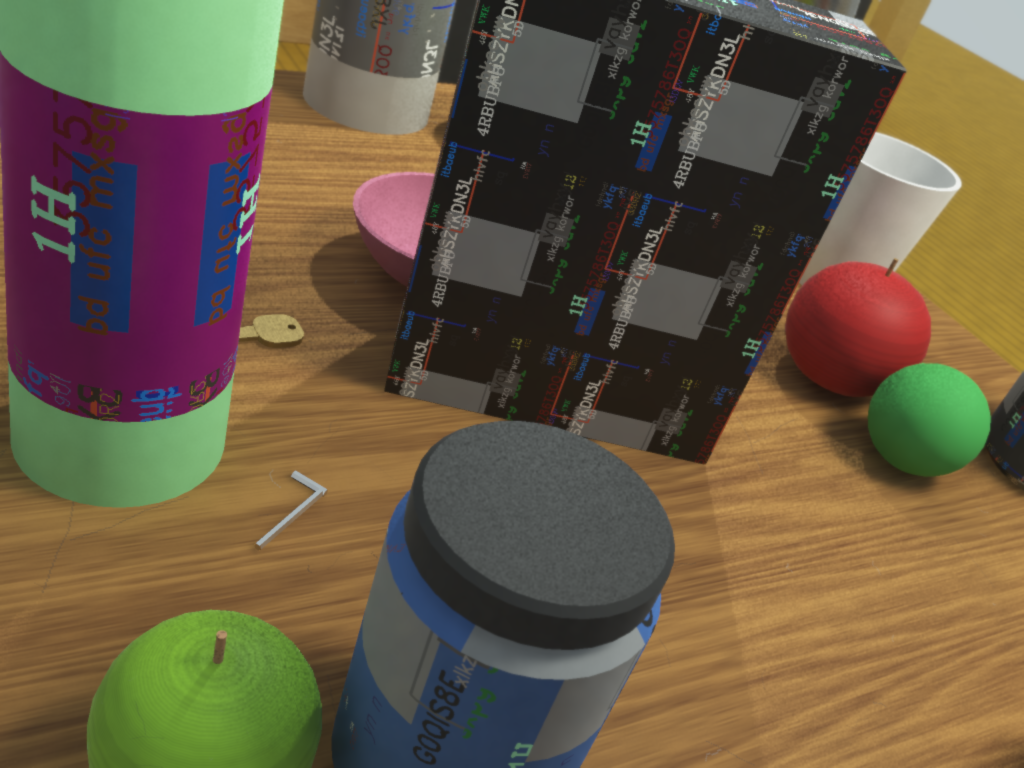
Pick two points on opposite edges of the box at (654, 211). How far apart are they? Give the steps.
Actual size ≈ 15.4 cm
Edge pixels: (438, 159), (814, 250)
Apparent size = √((814 − 438)² + (250 − 159)²) = 387 px
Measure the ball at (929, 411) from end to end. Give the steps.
Actual size ≈ 5.5 cm
Edge pixels: (929, 363), (929, 476)
Apparent size = 476 − 363 = 113 px
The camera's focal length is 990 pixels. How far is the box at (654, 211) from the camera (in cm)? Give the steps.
Distance from the camera = focal length × actual size ÷ apparent size = 990 × 15.4 ÷ 387 = 39.4 cm
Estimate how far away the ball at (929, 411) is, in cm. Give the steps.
Distance from the camera = focal length × actual size ÷ apparent size = 990 × 5.5 ÷ 113 = 48.2 cm
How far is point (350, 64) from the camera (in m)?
0.64
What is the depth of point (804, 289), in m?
0.54
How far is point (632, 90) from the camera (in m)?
0.36
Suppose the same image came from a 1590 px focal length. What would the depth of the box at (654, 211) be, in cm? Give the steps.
Distance from the camera = focal length × actual size ÷ apparent size = 1590 × 15.4 ÷ 387 = 63.3 cm
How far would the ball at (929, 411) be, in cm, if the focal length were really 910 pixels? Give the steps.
Distance from the camera = focal length × actual size ÷ apparent size = 910 × 5.5 ÷ 113 = 44.3 cm
